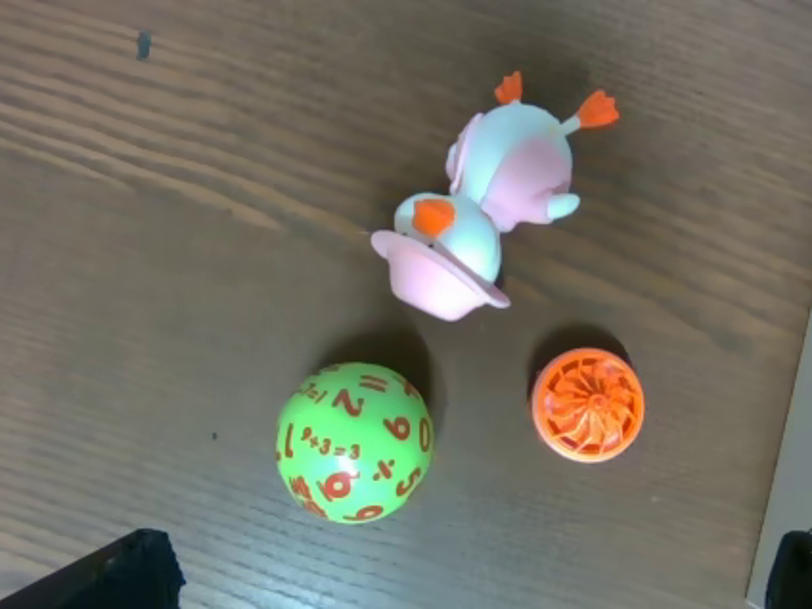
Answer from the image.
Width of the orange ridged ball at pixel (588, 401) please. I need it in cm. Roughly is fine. 5 cm
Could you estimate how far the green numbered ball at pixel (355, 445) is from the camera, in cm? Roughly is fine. 23 cm
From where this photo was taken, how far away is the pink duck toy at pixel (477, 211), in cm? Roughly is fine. 27 cm
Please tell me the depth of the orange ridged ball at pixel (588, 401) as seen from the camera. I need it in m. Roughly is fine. 0.28 m
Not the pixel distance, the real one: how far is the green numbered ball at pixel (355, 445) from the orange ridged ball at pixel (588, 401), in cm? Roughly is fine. 11 cm
